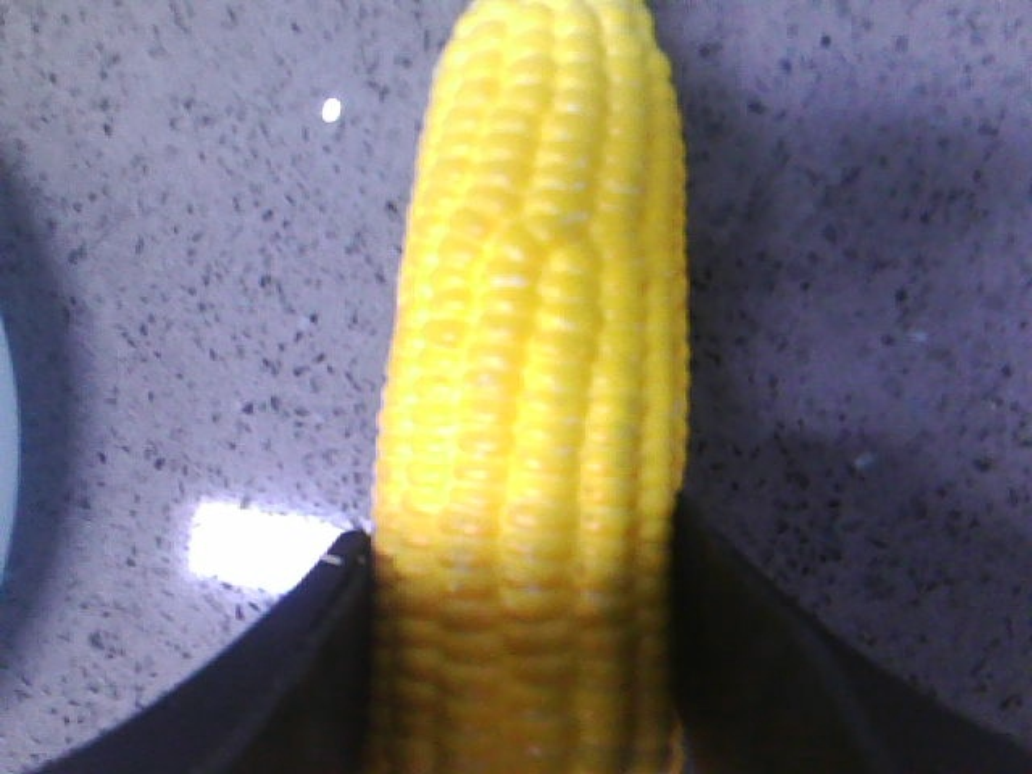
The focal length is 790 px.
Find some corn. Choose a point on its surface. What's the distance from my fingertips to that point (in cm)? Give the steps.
Where the fingertips would meet: pixel (531, 586), depth ≈ 11.7 cm
Corn: pixel (536, 411), depth ≈ 10.2 cm
Ahead = object depth - fingertip depth = 10.2 - 11.7 = -1.5 cm
Right of the fingertips ≈ 0.0 cm
Down from the fingertips ≈ -2.6 cm
Distance = sqrt(ahead^2 + right^2 + down^2) = sqrt((-1.5)^2 + 0.0^2 + (-2.6)^2) = 3.0 cm
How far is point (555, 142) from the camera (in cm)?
11.0
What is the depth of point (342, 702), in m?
0.093
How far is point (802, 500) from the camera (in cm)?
14.9
